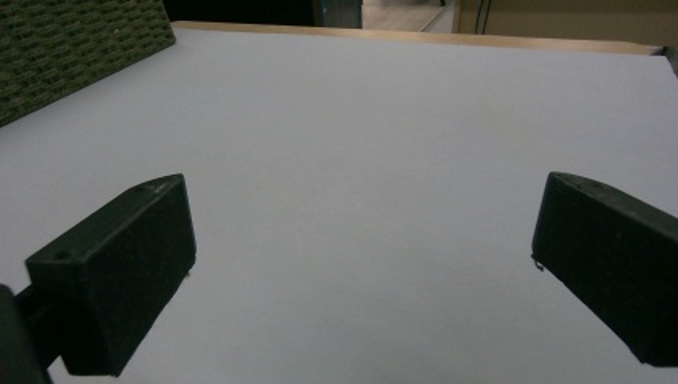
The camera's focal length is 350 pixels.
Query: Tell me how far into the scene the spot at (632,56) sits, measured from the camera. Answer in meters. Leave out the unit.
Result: 0.341
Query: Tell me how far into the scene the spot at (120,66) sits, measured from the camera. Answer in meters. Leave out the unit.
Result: 0.452
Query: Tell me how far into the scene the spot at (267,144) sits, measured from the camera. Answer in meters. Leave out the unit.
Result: 0.280
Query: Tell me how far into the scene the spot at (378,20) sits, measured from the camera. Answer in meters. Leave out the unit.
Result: 2.869
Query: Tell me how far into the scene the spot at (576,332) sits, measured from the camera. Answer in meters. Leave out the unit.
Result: 0.147
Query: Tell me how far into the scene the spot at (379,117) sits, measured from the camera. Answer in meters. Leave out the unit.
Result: 0.295
